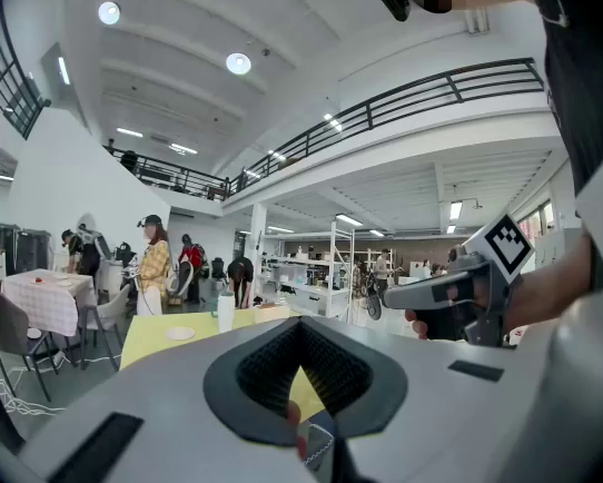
Which has the larger depth value, the yellow cloth seen at column 161, row 336 or point column 175, row 132?
(A) the yellow cloth seen at column 161, row 336
(B) point column 175, row 132
(B) point column 175, row 132
Distance from the yellow cloth seen at column 161, row 336 to point column 199, row 328? A rough figure will do.
0.2m.
What's the depth of point column 285, row 183 in this frame?
(A) 5.8m
(B) 3.1m
(B) 3.1m
Camera-to-point column 199, row 328 range?
(A) 0.8m
(B) 0.5m
(C) 1.4m
(A) 0.8m
Point column 383, row 137 to point column 285, row 183, how far?
(A) 3.9m
(B) 1.9m
(B) 1.9m
Camera distance of point column 340, row 306?
(A) 2.6m
(B) 3.9m
(A) 2.6m
Camera distance of point column 185, row 158?
(A) 20.8m
(B) 6.9m
(C) 9.9m
(D) 14.4m
(B) 6.9m
